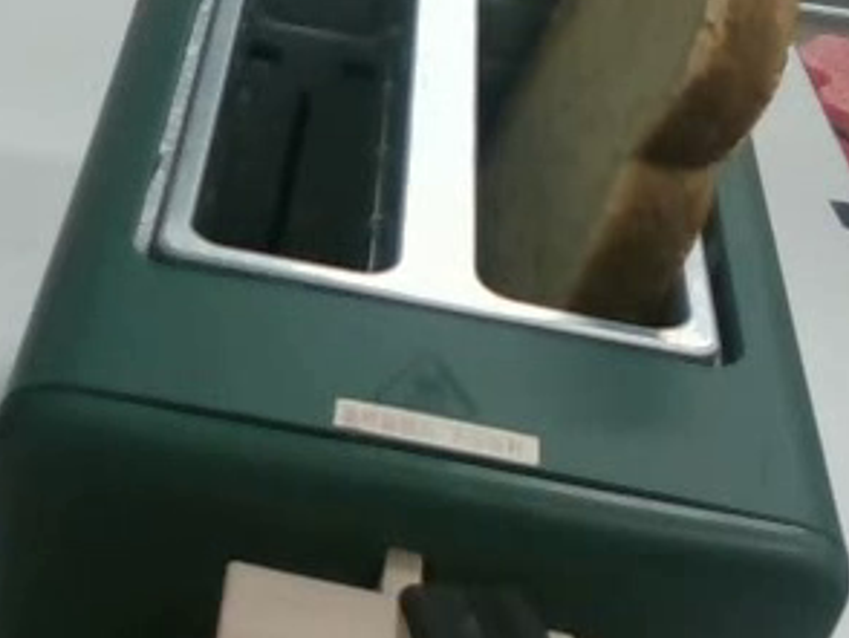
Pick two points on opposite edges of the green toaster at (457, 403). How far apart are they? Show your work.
True size ≈ 12.3 cm
Edge pixels: (17, 358), (818, 441)
Apparent size = √((818 − 17)² + (441 − 358)²) = 805 px
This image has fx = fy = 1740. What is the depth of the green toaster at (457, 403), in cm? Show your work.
Distance from the camera = focal length × true size ÷ apparent size = 1740 × 12.3 ÷ 805 = 26.6 cm
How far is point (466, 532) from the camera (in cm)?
25.1
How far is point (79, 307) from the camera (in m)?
0.270
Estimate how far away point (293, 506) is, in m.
0.251
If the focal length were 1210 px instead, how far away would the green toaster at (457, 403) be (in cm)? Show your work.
Distance from the camera = focal length × true size ÷ apparent size = 1210 × 12.3 ÷ 805 = 18.5 cm
